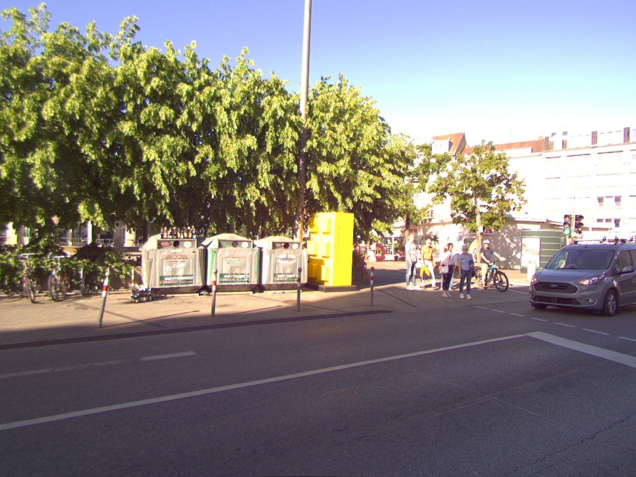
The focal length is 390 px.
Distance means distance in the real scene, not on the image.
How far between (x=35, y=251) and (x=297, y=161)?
799 cm

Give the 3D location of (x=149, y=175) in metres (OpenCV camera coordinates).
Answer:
(-4.55, -1.64, 10.43)

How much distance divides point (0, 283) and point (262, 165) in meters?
7.30

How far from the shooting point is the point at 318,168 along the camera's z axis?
42.6 feet

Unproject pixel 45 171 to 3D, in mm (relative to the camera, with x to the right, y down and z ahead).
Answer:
(-6588, -1564, 9250)

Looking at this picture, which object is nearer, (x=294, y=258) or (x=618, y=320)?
(x=618, y=320)

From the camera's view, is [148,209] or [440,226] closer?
[148,209]

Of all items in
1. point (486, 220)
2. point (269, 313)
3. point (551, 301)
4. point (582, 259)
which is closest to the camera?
point (269, 313)

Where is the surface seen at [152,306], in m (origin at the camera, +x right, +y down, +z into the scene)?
(-3.98, 1.56, 9.23)

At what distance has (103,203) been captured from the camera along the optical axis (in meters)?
11.4

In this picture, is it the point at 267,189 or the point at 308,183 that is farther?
the point at 308,183

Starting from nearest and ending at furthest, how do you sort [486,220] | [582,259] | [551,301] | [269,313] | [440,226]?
1. [269,313]
2. [551,301]
3. [582,259]
4. [486,220]
5. [440,226]

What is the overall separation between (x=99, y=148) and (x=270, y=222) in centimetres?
532

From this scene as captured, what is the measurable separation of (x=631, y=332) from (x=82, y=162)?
42.9ft

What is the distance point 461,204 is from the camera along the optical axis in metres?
24.4

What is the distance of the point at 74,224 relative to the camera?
10.4m

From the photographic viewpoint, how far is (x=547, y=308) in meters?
10.9

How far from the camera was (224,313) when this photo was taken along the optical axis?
28.7 ft

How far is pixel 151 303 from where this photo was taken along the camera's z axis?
9501 mm

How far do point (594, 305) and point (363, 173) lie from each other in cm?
767

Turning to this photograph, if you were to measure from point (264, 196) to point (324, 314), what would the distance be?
479 cm

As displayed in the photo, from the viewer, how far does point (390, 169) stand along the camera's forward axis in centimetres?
1376

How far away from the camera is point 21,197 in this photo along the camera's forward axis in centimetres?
952
